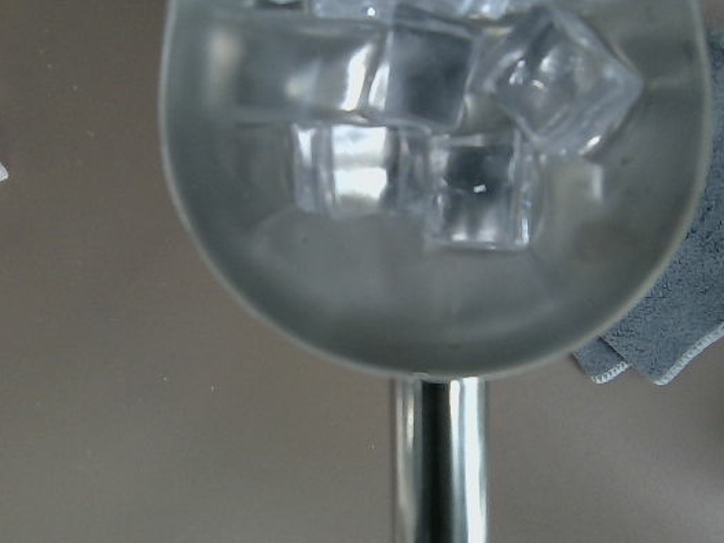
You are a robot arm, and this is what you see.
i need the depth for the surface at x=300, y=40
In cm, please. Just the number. 12.2
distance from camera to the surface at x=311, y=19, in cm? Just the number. 12.1
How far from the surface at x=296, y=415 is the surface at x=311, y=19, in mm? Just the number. 240
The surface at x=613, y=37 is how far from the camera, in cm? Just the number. 14.5
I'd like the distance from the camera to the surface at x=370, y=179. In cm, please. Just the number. 11.9
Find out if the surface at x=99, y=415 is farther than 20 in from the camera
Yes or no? No
